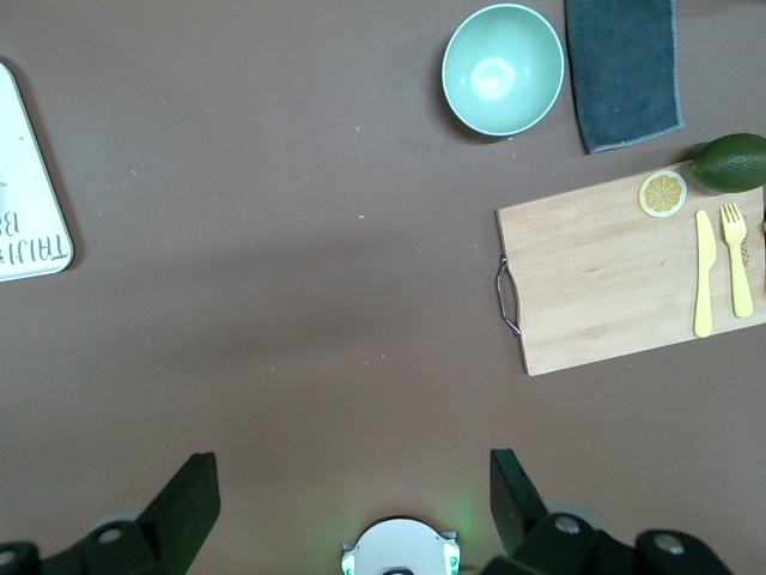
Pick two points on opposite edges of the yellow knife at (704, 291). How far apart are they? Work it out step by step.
Physical span ≈ 16.8 cm
Edge pixels: (704, 337), (706, 213)
Span in the image = √((706 - 704)² + (337 - 213)²) = 124 px
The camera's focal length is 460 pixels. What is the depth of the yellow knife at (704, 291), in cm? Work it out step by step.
Distance = focal length · physical span / span in the image = 460 · 16.8 / 124 = 62.3 cm
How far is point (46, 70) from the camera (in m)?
0.546
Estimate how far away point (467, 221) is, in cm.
59.5
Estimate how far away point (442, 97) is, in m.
0.555
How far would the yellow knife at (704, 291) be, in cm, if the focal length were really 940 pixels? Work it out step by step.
Distance = focal length · physical span / span in the image = 940 · 16.8 / 124 = 127.4 cm
